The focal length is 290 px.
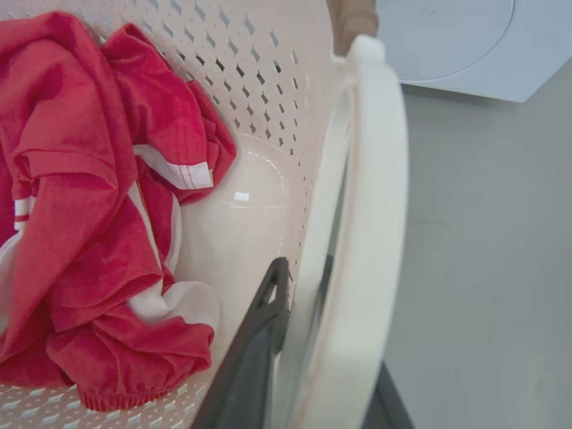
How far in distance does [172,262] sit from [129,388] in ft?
0.204

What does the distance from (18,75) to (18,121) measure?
0.065 feet

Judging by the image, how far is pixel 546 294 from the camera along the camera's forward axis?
0.177m

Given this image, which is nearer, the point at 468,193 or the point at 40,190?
the point at 40,190

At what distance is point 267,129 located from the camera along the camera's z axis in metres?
0.156

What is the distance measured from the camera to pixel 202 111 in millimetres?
154

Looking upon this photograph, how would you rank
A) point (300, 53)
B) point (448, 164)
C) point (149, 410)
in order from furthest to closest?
point (448, 164)
point (149, 410)
point (300, 53)

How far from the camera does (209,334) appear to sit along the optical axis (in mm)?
152

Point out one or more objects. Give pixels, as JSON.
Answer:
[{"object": "white washing machine", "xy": [470, 47]}]

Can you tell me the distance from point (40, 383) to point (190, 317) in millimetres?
75

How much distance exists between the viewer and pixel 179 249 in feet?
0.536

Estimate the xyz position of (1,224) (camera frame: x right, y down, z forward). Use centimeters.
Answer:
(-13.6, 0.5, 13.9)

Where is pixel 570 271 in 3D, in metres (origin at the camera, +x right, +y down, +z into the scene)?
(0.186, 0.037, 0.178)

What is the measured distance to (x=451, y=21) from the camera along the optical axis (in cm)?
15.9

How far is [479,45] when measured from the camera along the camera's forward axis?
6.64 inches

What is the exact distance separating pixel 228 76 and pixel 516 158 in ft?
0.615

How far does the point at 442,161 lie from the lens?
7.23 inches

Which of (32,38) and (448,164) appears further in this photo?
(448,164)
